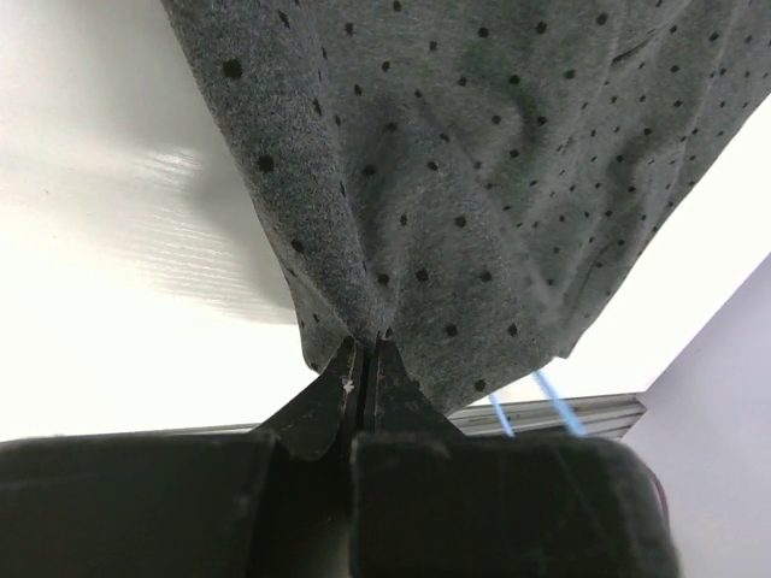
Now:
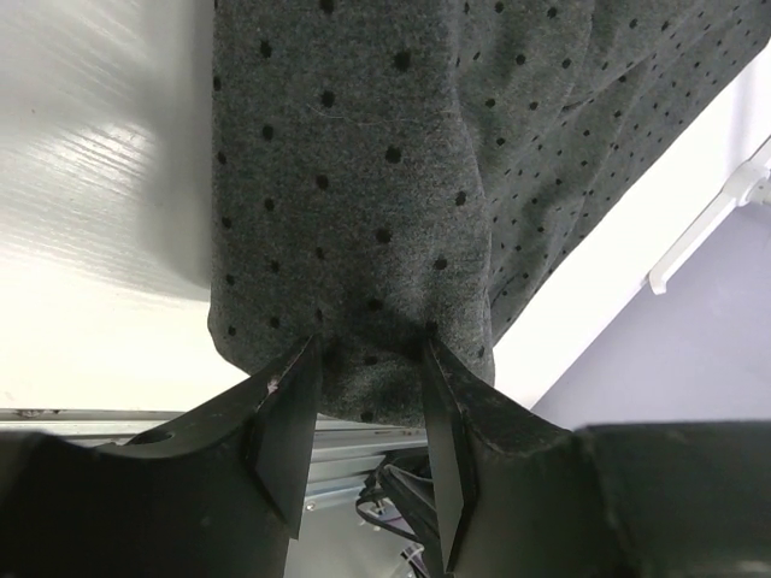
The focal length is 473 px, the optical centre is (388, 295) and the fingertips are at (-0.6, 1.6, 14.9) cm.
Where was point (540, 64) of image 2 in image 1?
[567, 27]
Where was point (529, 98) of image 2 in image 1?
[563, 66]
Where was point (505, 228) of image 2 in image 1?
[587, 195]
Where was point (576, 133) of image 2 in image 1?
[660, 71]
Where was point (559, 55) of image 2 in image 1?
[591, 12]
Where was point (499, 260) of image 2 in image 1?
[586, 231]
